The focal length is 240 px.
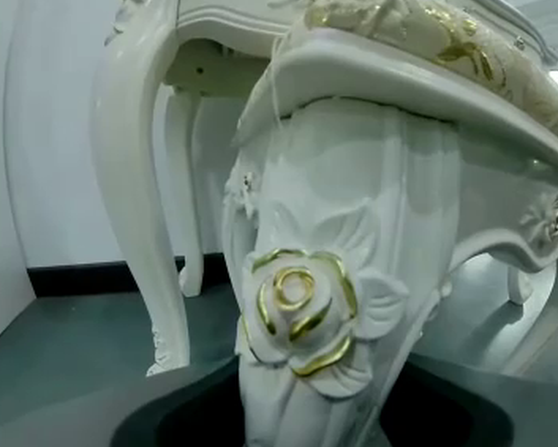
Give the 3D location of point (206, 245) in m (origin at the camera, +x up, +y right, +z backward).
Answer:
(-0.065, -0.220, -0.715)

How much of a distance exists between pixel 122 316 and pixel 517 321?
111.3 cm

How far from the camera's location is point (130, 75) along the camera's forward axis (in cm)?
21.4

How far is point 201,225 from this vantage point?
69.5 centimetres

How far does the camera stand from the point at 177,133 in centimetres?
53.4

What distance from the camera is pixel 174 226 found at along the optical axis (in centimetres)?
68.0

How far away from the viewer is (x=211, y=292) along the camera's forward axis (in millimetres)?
661

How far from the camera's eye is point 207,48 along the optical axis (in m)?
0.458

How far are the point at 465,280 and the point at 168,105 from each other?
3.328ft

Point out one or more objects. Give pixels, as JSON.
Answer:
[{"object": "gold rose", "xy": [301, 327]}]

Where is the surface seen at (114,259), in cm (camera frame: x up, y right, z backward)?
(-10.3, -51.2, -67.5)

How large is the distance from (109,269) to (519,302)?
1273 millimetres

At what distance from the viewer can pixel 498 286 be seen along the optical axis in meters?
0.604

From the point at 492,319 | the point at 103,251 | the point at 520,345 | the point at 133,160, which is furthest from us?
the point at 103,251

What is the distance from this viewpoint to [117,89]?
0.700 feet

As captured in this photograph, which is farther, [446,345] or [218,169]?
[218,169]

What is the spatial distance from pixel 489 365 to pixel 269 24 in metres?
0.726

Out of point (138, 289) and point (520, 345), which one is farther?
point (138, 289)
